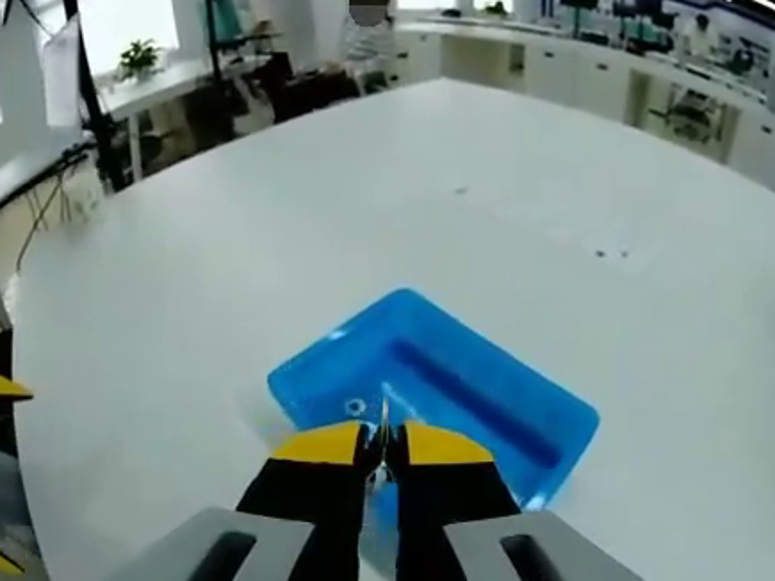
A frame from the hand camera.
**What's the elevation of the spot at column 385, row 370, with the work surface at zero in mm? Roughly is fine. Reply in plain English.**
Its height is 0 millimeters.

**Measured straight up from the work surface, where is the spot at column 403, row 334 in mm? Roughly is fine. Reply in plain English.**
Its height is 17 millimeters.

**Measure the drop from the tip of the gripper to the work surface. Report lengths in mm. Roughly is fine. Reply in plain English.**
I'd estimate 116 millimeters.

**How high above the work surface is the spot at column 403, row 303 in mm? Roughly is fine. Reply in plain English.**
It's 47 millimeters up.

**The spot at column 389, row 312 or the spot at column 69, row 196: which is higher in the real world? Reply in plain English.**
It's the spot at column 69, row 196.

